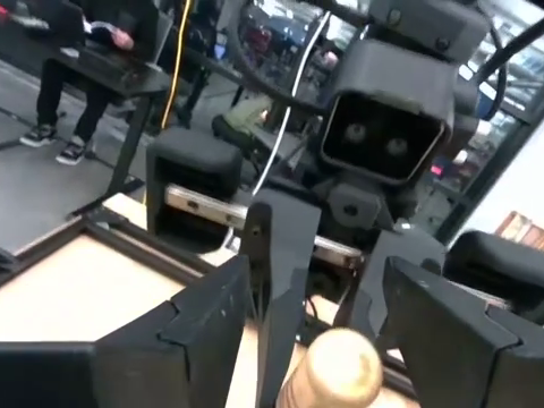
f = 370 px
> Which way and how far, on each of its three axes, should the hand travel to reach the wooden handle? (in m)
right by 0.001, down by 0.002, back by 0.039
